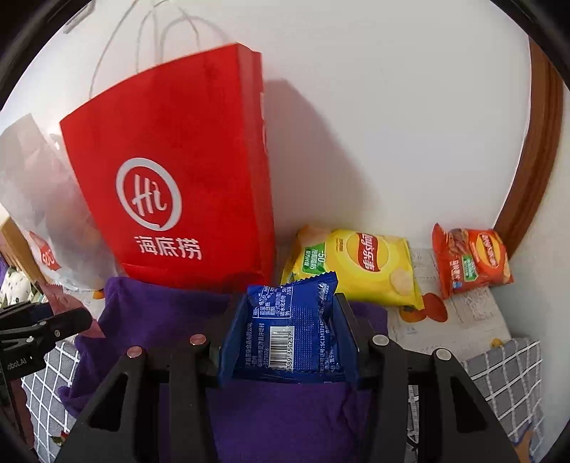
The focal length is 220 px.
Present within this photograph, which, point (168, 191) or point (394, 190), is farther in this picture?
point (394, 190)

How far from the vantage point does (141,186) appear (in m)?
0.172

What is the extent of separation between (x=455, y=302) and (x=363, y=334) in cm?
29.0

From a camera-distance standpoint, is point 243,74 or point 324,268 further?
point 324,268

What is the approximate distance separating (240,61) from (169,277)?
0.252 meters

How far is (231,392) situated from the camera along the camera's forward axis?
0.177 meters

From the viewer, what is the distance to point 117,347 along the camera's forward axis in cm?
19.0

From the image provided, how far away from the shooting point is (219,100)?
122 mm

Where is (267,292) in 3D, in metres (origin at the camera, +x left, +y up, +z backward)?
(0.012, -0.026, -0.115)

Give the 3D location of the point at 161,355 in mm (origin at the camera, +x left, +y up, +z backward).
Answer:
(51, -46, -69)

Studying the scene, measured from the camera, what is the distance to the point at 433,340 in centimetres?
21.5

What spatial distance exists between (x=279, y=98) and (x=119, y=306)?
0.339m

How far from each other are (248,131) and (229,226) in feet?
0.289

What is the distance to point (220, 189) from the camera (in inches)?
6.76

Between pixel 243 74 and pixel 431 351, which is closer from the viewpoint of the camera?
pixel 243 74

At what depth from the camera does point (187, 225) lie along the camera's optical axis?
200mm

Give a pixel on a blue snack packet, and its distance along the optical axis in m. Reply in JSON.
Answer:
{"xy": [289, 328], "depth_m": 0.101}

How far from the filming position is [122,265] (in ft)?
0.837
